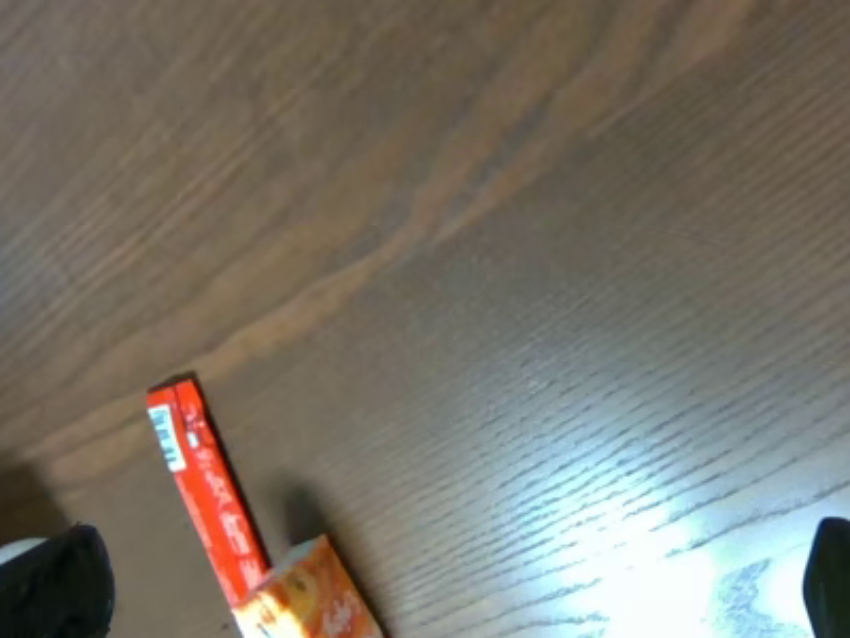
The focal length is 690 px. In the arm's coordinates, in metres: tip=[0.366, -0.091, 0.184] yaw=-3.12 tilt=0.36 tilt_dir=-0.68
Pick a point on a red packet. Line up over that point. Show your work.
Red packet: at (194, 454)
Spot straight below the gripper: (583, 329)
Offset right in the image ≈ -0.184 m
Offset up in the image ≈ -0.073 m
Image right, in the arm's axes = (cos(yaw), sin(yaw)) = (cos(-3.12), sin(-3.12)) = (-1.000, -0.022)
Image up, in the arm's axes = (-sin(yaw), cos(yaw)) = (0.022, -1.000)
Move = offset right * image right + offset up * image up = -0.184 * (-1.000, -0.022) + (-0.073) * (0.022, -1.000) = (0.182, 0.077) m
Target = tip + move = (0.366, -0.091) + (0.182, 0.077) = (0.548, -0.014) m
Length of the move = sqrt(0.182^2 + 0.077^2) = 0.198 m
Lined up already (within 0.02 m)? 0.198 >= 0.02, so no
